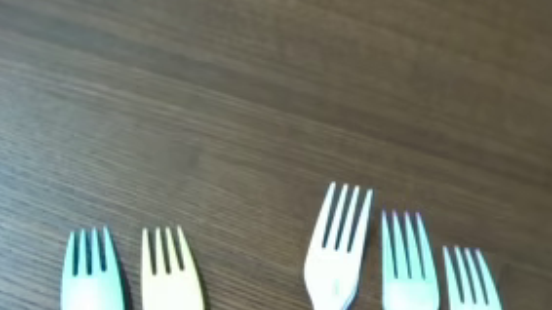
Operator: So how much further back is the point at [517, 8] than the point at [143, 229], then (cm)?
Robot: 7.3 centimeters
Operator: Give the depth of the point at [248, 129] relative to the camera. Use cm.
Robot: 32.7 centimeters
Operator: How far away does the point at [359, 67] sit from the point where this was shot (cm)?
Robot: 34.8 centimeters
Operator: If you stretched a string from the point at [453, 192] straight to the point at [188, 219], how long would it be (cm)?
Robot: 13.8 centimeters
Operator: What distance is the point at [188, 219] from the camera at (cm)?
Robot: 30.7 centimeters
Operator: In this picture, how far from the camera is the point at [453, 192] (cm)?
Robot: 32.9 centimeters
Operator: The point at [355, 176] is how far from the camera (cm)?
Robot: 32.5 centimeters
